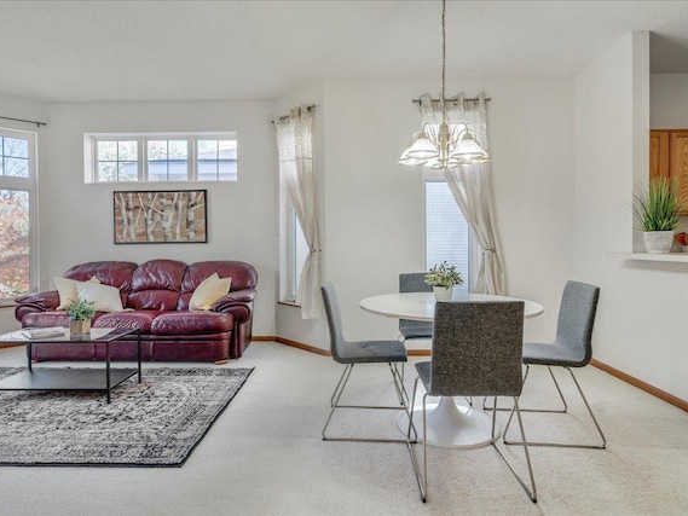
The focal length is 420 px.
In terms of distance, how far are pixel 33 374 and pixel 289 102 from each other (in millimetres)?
3412

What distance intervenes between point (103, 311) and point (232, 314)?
1.35m

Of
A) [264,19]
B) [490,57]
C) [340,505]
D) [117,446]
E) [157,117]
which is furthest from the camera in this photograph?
[157,117]

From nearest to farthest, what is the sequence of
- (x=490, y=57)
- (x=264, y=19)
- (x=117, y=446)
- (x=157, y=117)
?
(x=117, y=446)
(x=264, y=19)
(x=490, y=57)
(x=157, y=117)

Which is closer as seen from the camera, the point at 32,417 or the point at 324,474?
the point at 324,474

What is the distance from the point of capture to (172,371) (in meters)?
3.56

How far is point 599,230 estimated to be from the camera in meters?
3.69

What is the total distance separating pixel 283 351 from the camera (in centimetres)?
434

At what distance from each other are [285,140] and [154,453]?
326 centimetres

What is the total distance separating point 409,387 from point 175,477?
1792mm

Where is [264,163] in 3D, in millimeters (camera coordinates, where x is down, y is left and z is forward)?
(-1086, 920, 4790)

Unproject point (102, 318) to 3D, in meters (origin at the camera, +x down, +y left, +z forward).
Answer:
(0.55, 2.20, 3.77)

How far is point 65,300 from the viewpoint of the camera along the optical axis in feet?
13.4

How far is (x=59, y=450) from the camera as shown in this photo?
2.19 meters

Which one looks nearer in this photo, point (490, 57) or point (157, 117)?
point (490, 57)

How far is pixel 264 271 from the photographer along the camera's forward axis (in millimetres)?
4794

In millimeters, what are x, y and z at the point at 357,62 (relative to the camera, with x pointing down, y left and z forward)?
(-1741, -117, 3706)

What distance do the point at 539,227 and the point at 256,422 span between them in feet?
10.4

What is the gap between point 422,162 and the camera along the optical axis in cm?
258

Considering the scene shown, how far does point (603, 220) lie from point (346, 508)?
3.23 meters

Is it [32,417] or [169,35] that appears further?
[169,35]

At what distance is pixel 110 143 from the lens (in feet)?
16.2

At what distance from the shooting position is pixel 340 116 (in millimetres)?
4074
